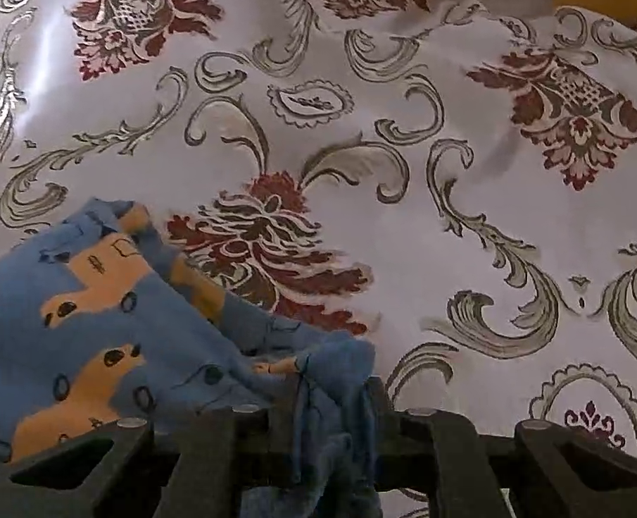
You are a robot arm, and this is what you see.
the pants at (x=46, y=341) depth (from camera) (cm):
18.6
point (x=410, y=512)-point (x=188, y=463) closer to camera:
point (x=188, y=463)
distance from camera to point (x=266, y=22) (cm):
42.6
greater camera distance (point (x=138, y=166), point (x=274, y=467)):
point (x=138, y=166)
